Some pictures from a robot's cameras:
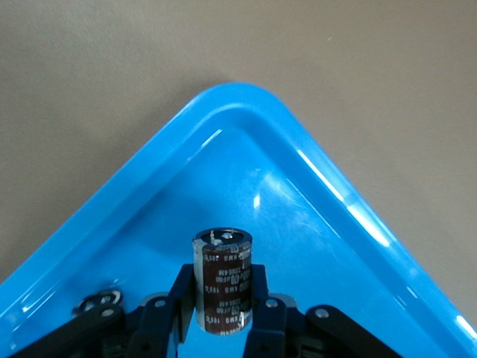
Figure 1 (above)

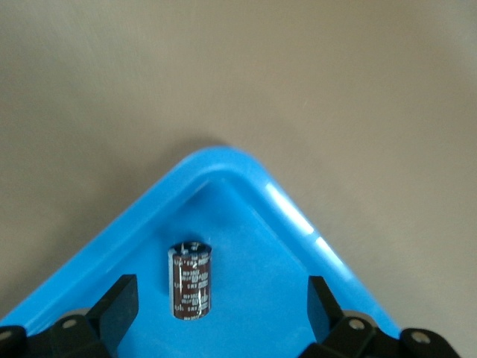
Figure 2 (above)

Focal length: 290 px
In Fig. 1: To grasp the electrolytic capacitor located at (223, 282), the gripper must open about 3 cm.
